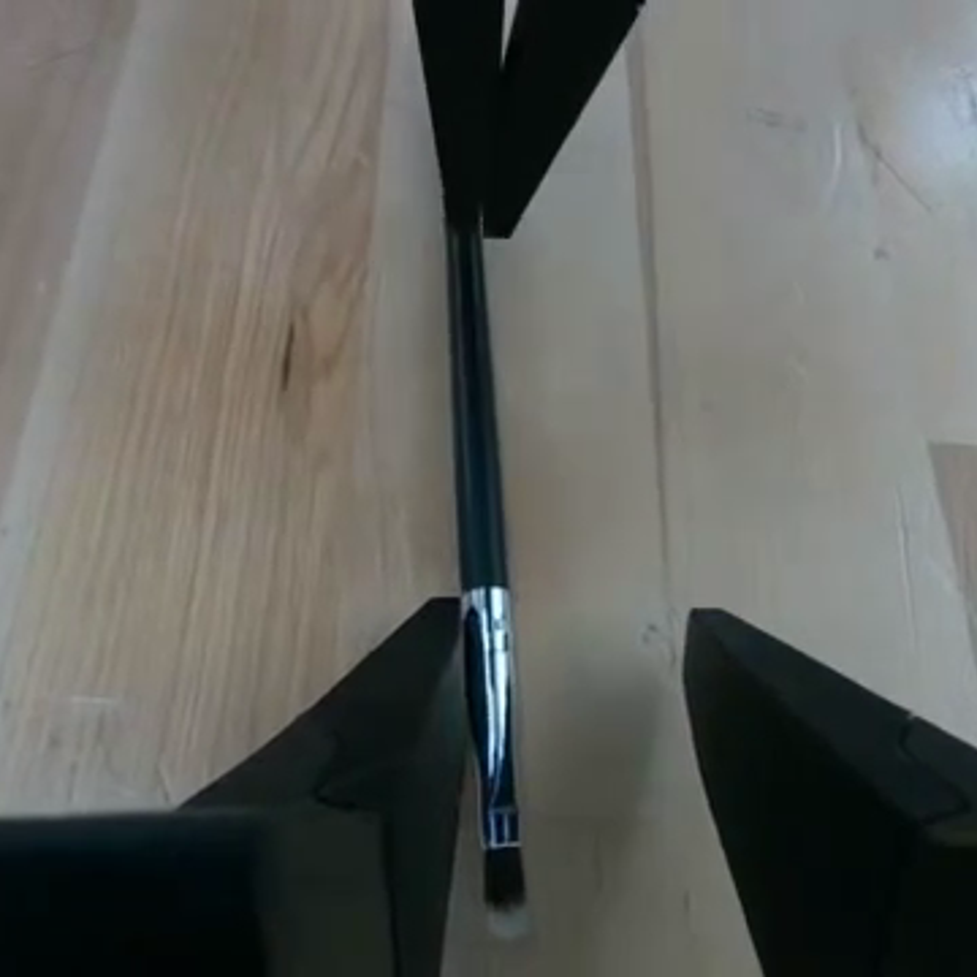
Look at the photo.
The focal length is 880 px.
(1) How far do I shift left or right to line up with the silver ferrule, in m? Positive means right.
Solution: -0.012
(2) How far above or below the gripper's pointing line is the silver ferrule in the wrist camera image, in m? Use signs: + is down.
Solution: -0.012
